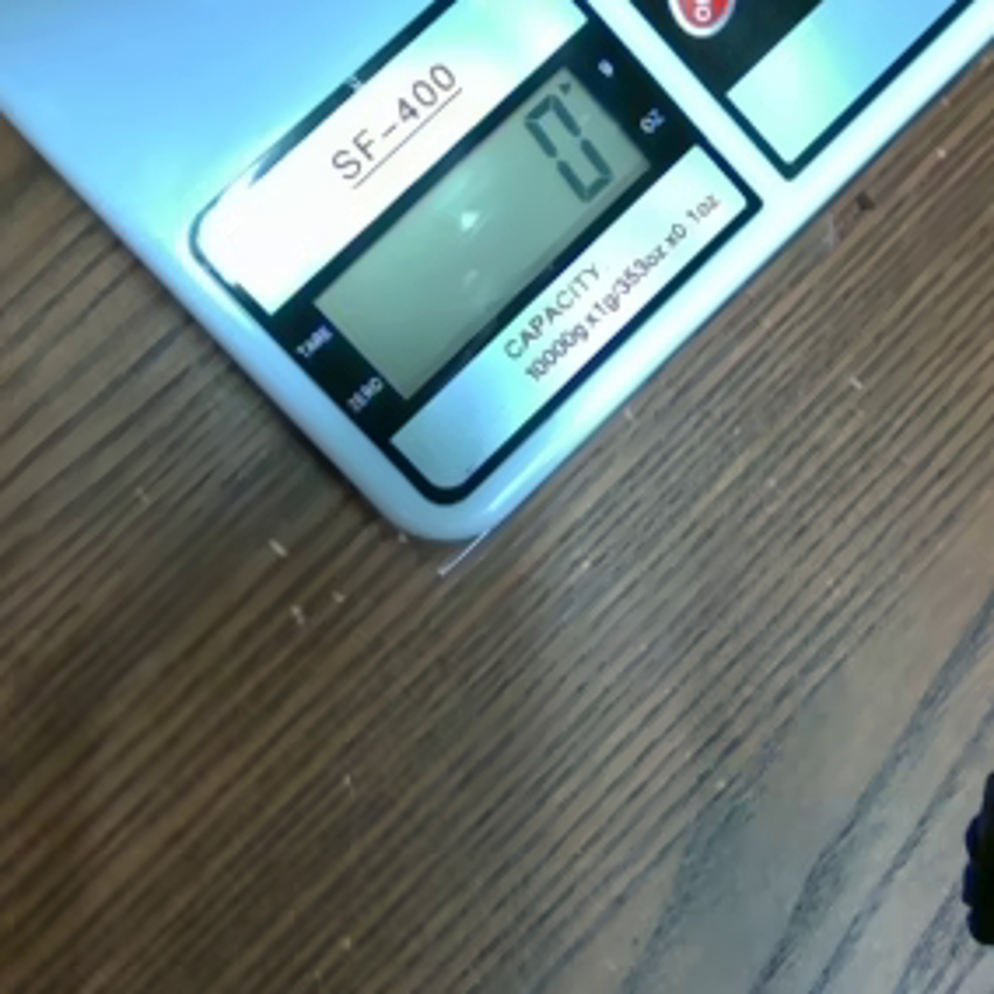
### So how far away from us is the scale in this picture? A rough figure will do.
16 centimeters

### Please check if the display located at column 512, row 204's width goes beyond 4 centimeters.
No

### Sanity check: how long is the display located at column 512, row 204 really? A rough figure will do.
5 centimeters

